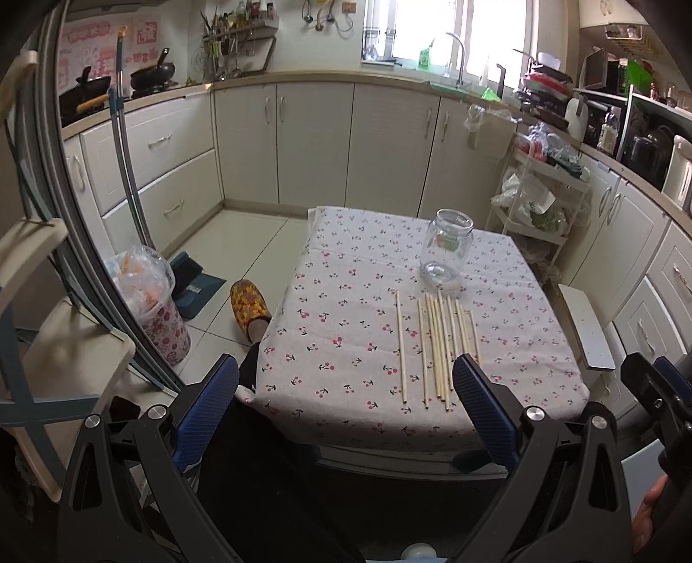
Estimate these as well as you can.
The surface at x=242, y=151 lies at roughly 1235 mm from the camera.
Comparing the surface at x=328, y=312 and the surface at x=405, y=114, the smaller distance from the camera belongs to the surface at x=328, y=312.
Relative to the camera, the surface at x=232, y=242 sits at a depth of 1256 mm.
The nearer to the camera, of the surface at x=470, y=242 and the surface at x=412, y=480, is the surface at x=470, y=242.
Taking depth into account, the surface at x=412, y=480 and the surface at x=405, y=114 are 1320 mm apart.
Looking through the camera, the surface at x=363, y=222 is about 607 mm away.
